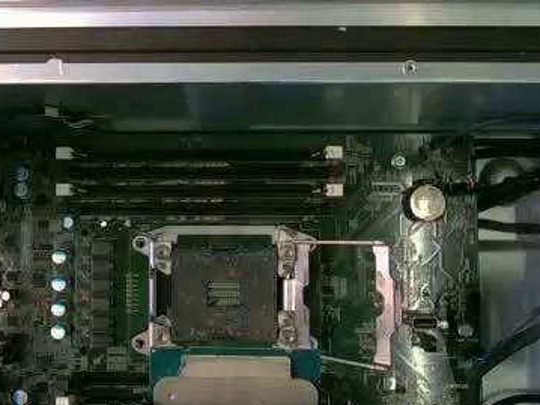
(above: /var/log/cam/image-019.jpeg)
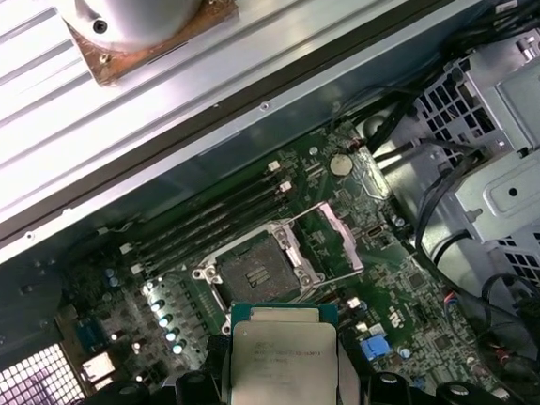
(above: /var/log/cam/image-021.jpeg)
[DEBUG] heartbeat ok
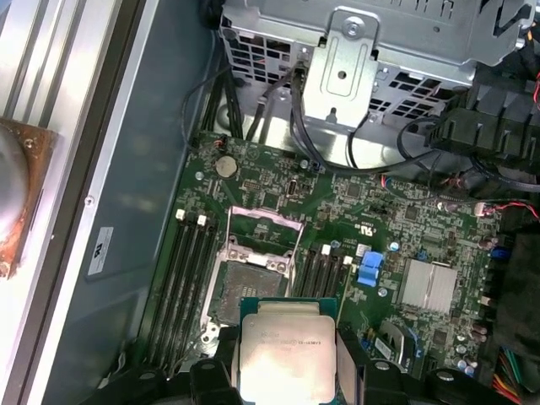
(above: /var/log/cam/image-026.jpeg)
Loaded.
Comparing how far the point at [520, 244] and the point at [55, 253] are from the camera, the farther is the point at [520, 244].
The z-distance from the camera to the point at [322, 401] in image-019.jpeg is 157 mm.
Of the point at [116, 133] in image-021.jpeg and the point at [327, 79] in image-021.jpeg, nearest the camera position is the point at [327, 79] in image-021.jpeg.
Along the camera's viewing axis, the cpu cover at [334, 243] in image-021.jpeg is 336 mm out.
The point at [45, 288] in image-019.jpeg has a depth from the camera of 325 mm.
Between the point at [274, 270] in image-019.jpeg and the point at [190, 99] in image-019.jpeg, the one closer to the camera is the point at [190, 99] in image-019.jpeg.
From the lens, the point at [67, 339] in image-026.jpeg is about 194 mm away.
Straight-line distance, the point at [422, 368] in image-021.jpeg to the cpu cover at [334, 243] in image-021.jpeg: 134 mm.
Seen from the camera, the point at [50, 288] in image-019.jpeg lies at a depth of 325 mm.
